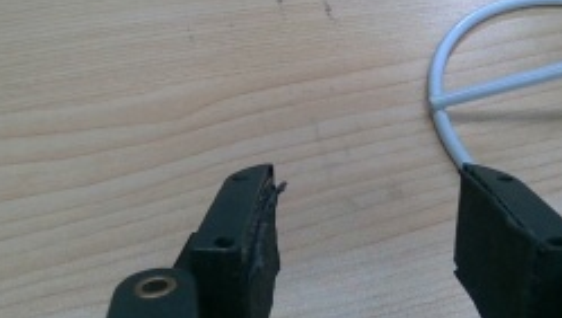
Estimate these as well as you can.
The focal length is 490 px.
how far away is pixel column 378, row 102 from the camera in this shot Its depth is about 7.7 in.
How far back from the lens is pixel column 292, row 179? Pixel column 292, row 179 sits about 6.9 in away.
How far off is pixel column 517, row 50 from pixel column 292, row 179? About 4.6 in, straight-line.
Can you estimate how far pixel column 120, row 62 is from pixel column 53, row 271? Roughly 3.7 in in a straight line.
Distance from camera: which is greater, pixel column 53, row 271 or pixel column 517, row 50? Looks like pixel column 517, row 50.
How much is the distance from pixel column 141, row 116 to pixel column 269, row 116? Roughly 2.0 in in a straight line.
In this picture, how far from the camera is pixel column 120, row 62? About 8.4 in from the camera.
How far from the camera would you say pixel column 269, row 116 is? Somewhere near 7.6 in.
